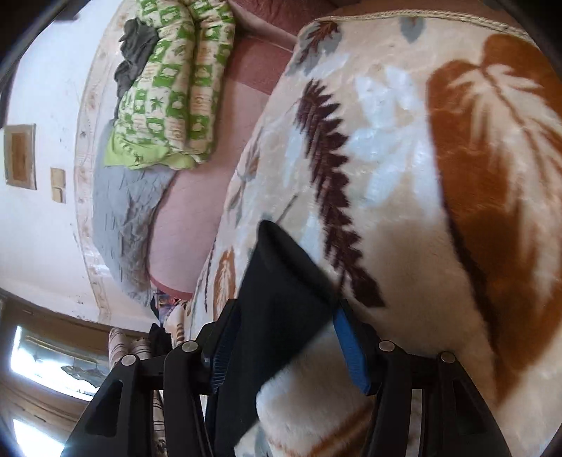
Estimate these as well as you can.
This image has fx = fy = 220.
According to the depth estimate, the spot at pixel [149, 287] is 695 mm from the camera.
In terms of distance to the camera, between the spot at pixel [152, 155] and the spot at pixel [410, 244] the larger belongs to the spot at pixel [152, 155].
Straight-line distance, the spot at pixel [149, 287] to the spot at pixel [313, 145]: 775 mm.
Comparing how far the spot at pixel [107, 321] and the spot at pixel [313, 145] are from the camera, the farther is the spot at pixel [107, 321].
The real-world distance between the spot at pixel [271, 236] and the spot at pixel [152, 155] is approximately 304 mm.
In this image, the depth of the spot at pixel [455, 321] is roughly 64 mm.
